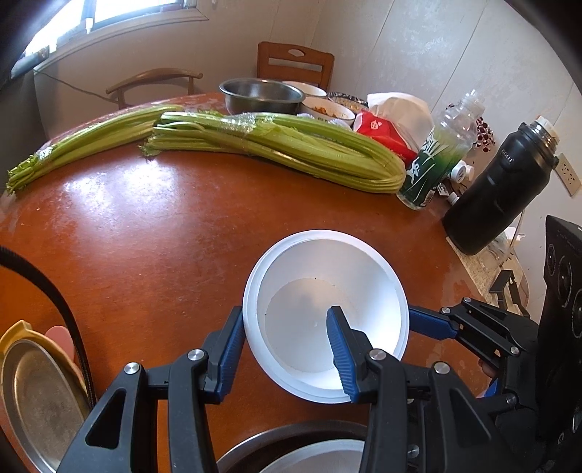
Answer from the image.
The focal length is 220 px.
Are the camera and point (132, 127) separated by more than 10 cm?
Yep.
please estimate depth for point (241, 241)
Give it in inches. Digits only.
8.8
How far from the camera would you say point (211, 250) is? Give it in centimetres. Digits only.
21.0
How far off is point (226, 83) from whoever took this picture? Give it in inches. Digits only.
13.1
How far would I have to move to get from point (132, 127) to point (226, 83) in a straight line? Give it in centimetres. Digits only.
20.0
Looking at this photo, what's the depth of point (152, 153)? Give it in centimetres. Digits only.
26.5
